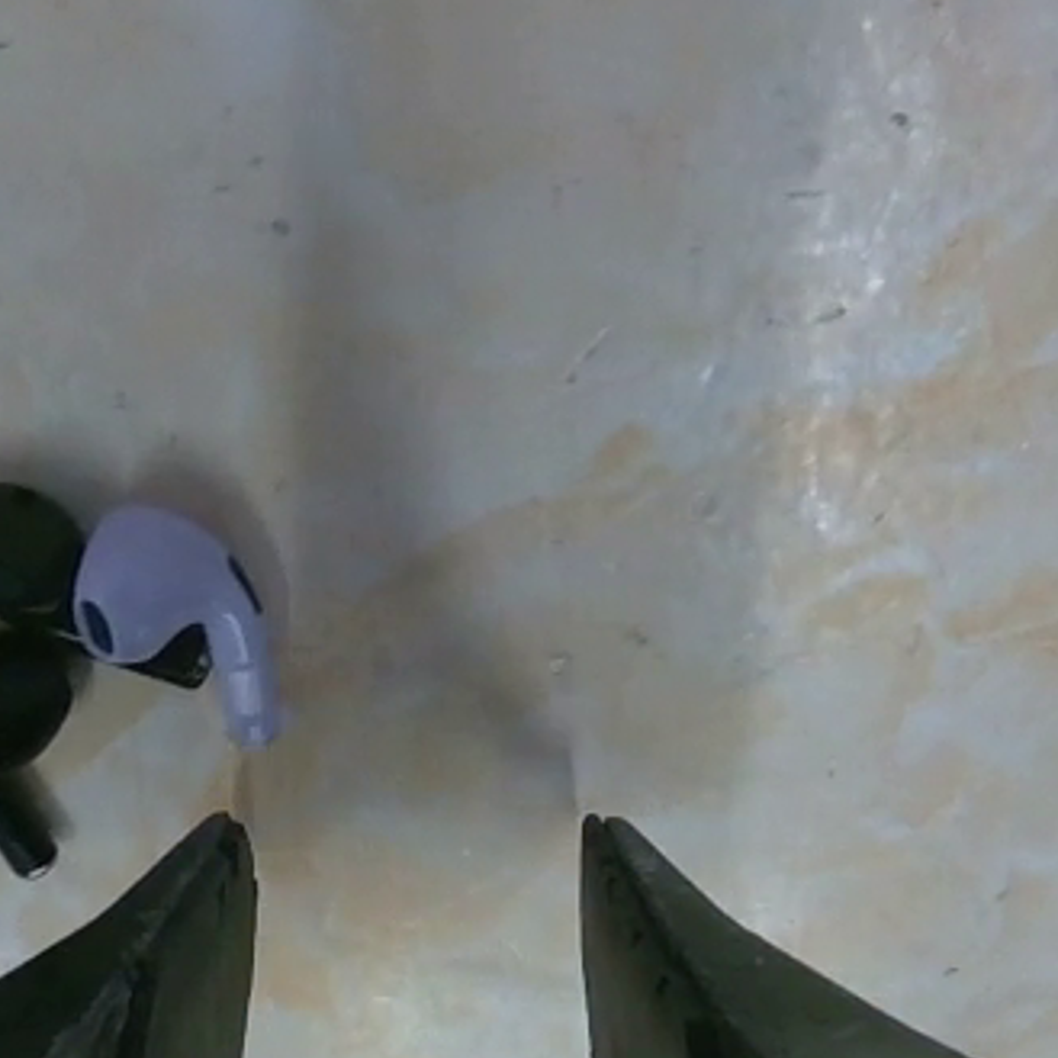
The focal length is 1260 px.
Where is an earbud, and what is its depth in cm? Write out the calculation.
Location: (155, 577)
Endpoints: (83, 553), (271, 665)
Size in pixels = sqrt((271 - 83)**2 + (665 - 553)**2) = 219 px
Actual size ~ 2.3 cm
Distance from the camera = focal length * actual size / size in pixels = 1260 * 2.3 / 219 = 13.2 cm
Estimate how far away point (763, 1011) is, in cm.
8.9
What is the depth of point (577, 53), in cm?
11.4
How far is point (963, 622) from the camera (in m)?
0.15
